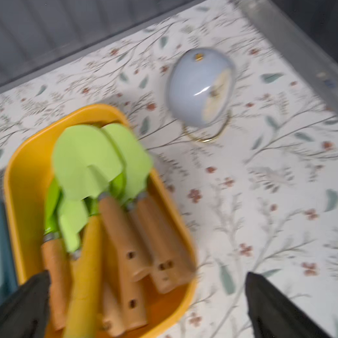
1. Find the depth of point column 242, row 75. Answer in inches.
13.8 inches
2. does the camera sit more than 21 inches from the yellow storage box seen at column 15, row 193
Nope
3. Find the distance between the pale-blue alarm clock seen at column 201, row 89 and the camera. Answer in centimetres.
24.0 centimetres
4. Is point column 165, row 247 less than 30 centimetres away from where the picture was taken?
Yep
